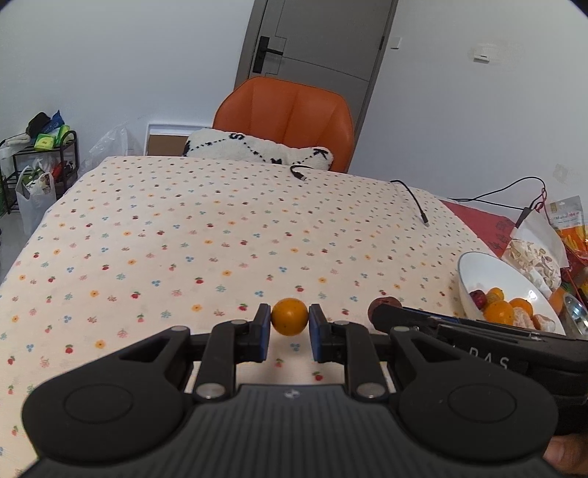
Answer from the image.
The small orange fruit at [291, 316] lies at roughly one hundred forty-eight millimetres from the camera.
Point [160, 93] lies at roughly one thousand two hundred seventy-one millimetres from the camera.
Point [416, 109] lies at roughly one thousand two hundred eighteen millimetres from the camera.
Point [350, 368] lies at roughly seventy-one millimetres from the camera.
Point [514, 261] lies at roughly three hundred ninety-three millimetres from the camera.
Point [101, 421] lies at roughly forty millimetres from the camera.
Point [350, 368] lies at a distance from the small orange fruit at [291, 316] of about seventy-nine millimetres.
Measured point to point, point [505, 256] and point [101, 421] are five hundred eighty-five millimetres apart.
